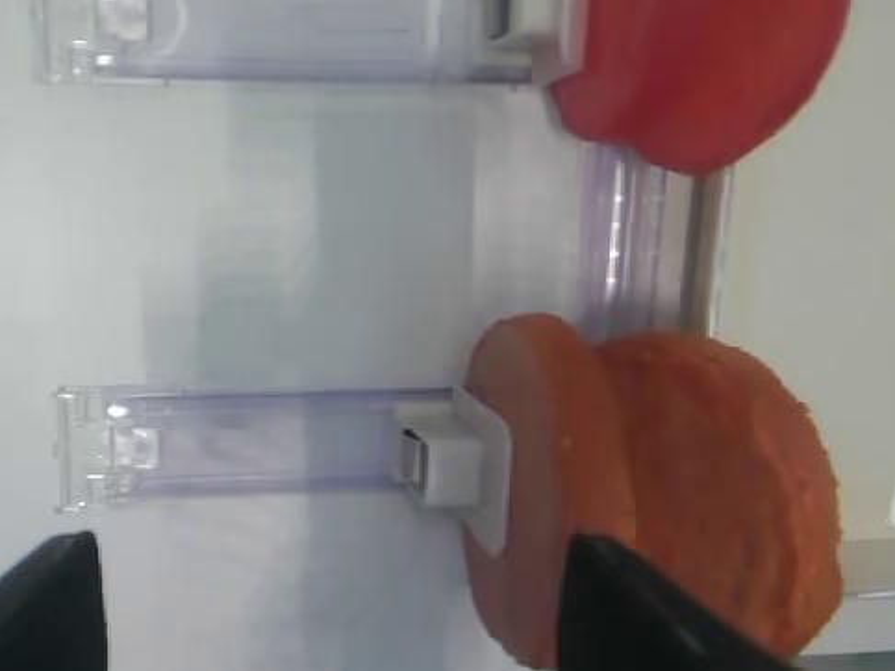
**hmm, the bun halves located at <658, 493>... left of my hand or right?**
Right

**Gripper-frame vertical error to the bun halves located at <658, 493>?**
5.5 cm down

